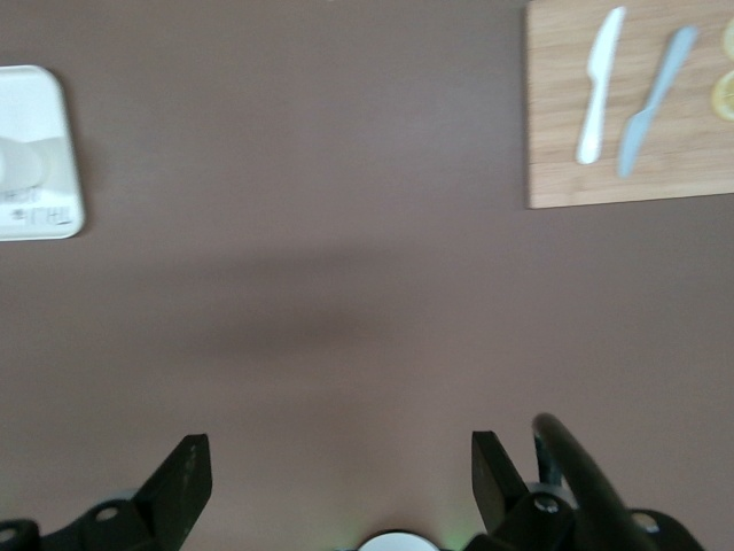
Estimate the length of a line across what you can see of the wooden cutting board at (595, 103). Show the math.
Physical span ≈ 21.1 cm
Endpoints: (529, 103), (710, 103)
Span in pixels = 710 - 529 = 181 px
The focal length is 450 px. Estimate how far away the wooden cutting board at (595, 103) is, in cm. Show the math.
Distance = focal length · physical span / span in pixels = 450 · 21.1 / 181 = 52.5 cm
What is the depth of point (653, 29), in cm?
50.8
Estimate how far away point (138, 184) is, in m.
0.59
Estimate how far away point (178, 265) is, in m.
0.61
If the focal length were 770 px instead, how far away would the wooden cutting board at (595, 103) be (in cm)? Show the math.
Distance = focal length · physical span / span in pixels = 770 · 21.1 / 181 = 89.8 cm
